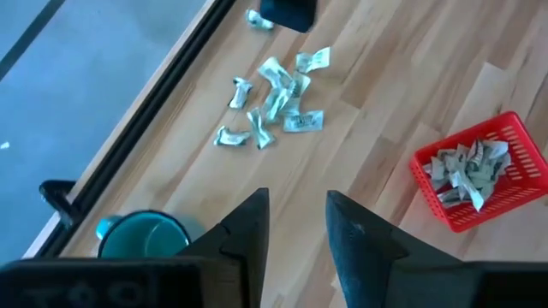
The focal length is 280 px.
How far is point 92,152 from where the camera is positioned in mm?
1339

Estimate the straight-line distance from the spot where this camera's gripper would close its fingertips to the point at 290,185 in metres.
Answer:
0.310

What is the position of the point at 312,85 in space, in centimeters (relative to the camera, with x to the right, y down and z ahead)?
(5.9, -11.3, 44.5)

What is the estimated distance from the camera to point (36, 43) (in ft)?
4.757

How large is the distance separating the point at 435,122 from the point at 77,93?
5.261 ft

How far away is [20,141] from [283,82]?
157.5 centimetres

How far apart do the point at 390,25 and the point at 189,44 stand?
1.093ft

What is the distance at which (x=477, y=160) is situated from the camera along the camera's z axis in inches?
14.90

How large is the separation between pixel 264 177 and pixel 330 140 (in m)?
0.117

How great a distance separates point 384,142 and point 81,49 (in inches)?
64.71

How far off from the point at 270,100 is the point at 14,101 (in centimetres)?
165.3

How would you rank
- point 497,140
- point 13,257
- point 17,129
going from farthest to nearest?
point 17,129, point 13,257, point 497,140

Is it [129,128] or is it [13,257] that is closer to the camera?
[129,128]

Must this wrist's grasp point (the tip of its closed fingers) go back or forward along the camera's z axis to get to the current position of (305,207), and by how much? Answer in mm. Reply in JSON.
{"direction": "forward", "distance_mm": 303}

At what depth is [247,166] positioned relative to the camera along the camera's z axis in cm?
42.5

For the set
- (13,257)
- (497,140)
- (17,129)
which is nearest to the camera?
(497,140)

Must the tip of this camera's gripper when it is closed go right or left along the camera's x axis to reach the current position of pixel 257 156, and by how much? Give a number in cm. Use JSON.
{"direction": "left", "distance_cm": 3.9}

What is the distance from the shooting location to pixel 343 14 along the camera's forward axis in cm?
46.6

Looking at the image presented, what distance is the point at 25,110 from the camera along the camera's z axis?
138.7 centimetres

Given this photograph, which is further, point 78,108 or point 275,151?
point 78,108

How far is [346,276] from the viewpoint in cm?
8.8

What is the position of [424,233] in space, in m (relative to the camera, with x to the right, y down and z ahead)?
(0.216, 0.112, 0.401)

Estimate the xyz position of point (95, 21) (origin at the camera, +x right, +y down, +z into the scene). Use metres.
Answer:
(-0.959, -0.716, 1.456)

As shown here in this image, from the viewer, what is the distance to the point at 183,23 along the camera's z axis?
4.718 feet

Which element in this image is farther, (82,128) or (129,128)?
(82,128)

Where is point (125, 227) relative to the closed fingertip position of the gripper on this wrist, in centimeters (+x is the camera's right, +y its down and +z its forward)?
(-19.0, 6.5, 22.0)

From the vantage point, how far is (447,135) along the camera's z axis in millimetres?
427
